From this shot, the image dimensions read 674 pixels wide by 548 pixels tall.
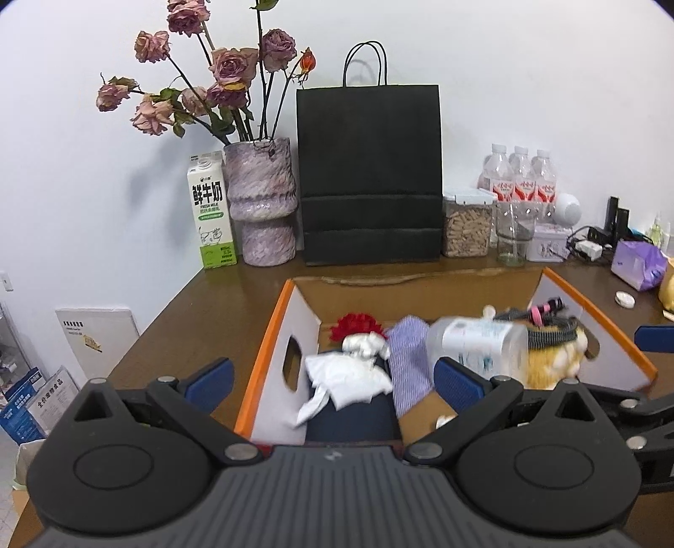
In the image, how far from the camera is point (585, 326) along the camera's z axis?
258mm

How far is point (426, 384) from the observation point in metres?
0.281

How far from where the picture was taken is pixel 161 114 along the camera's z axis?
0.400m

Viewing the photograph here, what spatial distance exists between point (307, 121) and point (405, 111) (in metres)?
0.173

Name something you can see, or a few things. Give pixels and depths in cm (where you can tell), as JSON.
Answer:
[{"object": "red flower", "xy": [358, 327]}, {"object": "black paper bag", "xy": [371, 177], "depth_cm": 53.7}, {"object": "striped purple cloth", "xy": [409, 358], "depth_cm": 31.5}, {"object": "orange-rimmed cardboard box", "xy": [270, 337], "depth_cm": 25.8}, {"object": "milk carton", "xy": [211, 211], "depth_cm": 58.2}, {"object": "pellet container", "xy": [466, 228], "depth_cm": 56.5}]

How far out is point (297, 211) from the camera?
0.621 metres

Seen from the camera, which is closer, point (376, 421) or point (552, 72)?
point (376, 421)

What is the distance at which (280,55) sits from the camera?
0.389 metres

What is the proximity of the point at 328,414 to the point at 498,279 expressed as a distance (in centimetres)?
26.9

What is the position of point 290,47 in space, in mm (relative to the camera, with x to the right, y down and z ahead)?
(-68, -363, 385)

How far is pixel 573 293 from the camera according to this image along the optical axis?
0.939ft

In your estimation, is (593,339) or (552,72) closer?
(593,339)

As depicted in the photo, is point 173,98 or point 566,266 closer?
point 173,98

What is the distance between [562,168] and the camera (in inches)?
23.25

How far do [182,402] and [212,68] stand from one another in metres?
0.491

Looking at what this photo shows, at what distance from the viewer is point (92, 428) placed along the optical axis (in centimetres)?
5.3

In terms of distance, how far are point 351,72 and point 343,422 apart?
0.631 metres

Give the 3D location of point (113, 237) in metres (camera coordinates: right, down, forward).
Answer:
(-0.621, -0.125, 0.719)
